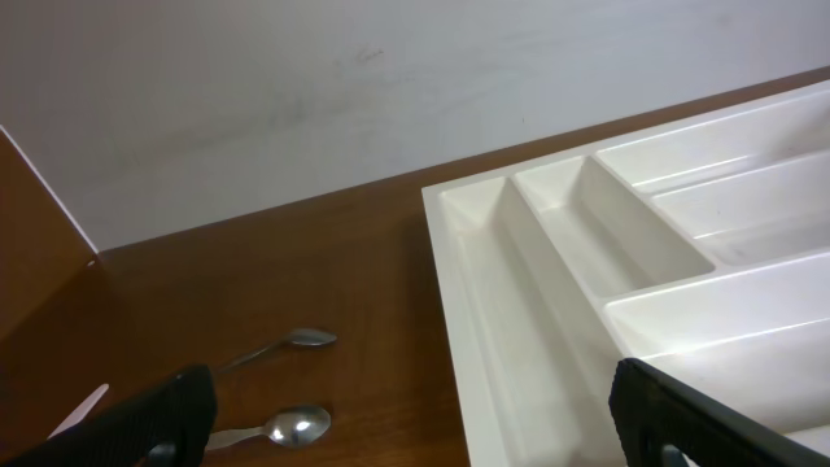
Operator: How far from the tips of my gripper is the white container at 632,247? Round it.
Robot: About 32 cm straight-line.
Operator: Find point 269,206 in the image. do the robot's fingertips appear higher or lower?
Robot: In the image, the robot's fingertips appear lower than point 269,206.
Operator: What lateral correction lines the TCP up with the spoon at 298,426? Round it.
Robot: Approximately 8 cm to the left.
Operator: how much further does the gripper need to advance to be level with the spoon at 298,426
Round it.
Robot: Around 12 cm forward.
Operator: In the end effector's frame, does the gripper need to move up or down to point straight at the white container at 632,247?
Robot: Shift down.
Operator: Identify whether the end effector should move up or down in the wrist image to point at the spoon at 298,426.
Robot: Down, in the camera frame.
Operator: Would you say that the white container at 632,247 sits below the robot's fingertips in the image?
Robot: No.
